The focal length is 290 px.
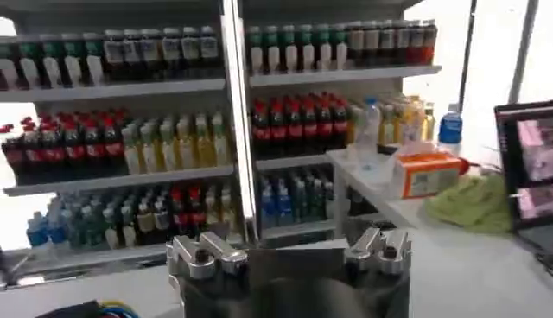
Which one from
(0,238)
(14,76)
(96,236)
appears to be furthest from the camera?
(0,238)

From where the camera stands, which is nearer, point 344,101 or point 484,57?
point 344,101

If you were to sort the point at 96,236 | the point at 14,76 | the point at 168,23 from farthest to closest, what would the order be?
the point at 168,23 > the point at 96,236 > the point at 14,76

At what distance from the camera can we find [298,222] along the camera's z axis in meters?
1.350

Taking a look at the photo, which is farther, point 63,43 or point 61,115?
point 61,115

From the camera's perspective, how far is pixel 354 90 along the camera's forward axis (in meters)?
1.584

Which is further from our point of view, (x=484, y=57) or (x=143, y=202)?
(x=484, y=57)

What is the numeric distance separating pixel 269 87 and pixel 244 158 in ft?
1.639

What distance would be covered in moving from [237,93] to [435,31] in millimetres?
933

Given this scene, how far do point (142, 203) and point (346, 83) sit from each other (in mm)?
1193

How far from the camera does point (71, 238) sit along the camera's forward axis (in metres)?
1.198

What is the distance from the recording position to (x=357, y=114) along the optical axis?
1.273 meters

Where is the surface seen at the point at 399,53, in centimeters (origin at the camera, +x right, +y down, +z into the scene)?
(53.7, -49.7, 127.3)

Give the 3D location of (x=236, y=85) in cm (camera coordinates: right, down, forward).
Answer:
(-15.6, -28.0, 102.4)

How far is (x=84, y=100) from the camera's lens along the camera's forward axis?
1362 millimetres

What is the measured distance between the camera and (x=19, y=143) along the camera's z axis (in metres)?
1.090

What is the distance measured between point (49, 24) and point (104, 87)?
549 millimetres

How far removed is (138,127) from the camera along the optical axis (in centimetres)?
119.6

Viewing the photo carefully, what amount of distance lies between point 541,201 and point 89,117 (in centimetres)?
153.1

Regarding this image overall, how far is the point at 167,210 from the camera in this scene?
1.245 metres

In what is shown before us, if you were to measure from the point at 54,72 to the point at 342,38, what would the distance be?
113.6 centimetres

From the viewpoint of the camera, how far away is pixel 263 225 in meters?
1.307

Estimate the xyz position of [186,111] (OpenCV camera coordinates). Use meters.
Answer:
(-0.482, -0.269, 1.469)
